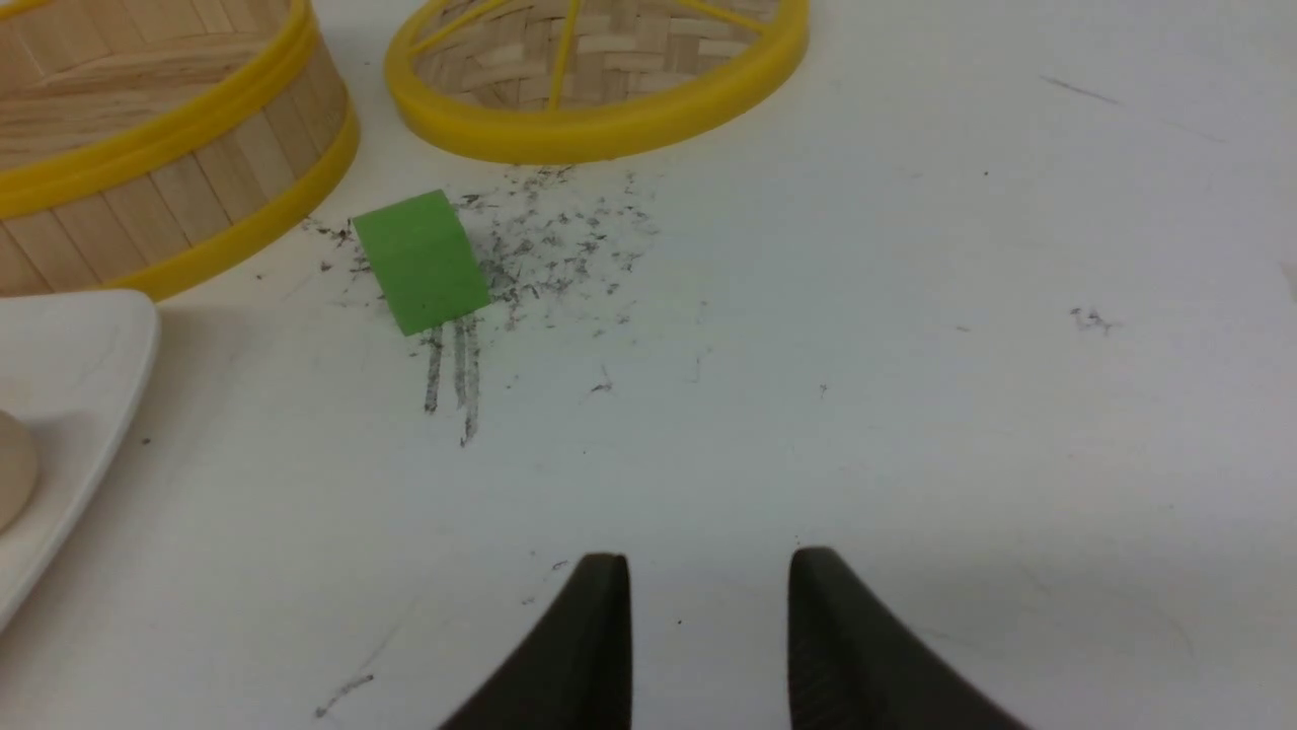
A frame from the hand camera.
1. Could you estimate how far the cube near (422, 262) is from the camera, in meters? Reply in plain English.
Along the camera's viewing axis, the cube near (422, 262) is 0.325 meters out.
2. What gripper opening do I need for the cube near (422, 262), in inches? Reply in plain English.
For the cube near (422, 262), the width is 1.4 inches.
